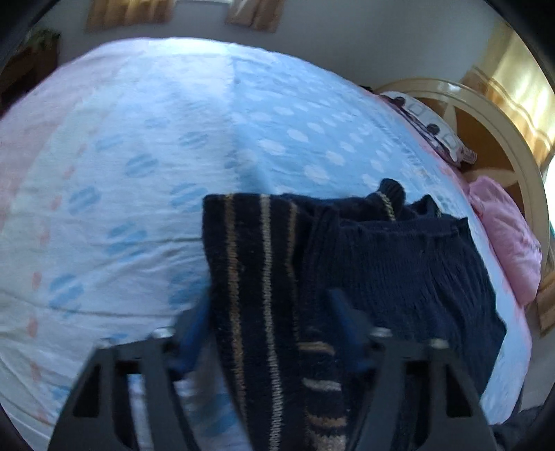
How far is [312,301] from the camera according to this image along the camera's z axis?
4.29 inches

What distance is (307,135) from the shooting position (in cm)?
25.9

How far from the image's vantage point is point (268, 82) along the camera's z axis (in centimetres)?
35.0

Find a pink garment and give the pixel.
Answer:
(509, 243)

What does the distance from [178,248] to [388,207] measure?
18.2cm

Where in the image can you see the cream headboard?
(485,115)

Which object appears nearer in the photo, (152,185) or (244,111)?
(152,185)

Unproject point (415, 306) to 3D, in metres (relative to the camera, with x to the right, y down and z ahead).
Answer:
(0.116, 0.055, 0.136)

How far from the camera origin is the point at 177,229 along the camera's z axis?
5.17 inches

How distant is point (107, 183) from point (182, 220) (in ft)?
0.245

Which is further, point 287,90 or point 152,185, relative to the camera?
point 287,90

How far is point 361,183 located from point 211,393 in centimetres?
25.7

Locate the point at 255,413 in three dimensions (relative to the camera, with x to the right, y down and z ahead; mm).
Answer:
(-7, 80, 72)

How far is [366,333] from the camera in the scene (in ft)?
0.229

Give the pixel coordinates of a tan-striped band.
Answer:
[263,260]

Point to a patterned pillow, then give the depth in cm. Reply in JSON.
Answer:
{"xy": [429, 135], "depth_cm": 72.9}

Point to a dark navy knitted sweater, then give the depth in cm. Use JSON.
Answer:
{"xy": [399, 270], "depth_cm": 14.7}

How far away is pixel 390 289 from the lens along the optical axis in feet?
0.444

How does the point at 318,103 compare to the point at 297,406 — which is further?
the point at 318,103

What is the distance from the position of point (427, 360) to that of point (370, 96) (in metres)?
1.095

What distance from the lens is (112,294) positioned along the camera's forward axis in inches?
3.72

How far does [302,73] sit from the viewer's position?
21.09 inches

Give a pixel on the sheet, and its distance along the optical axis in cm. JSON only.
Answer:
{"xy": [173, 156], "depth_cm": 16.1}
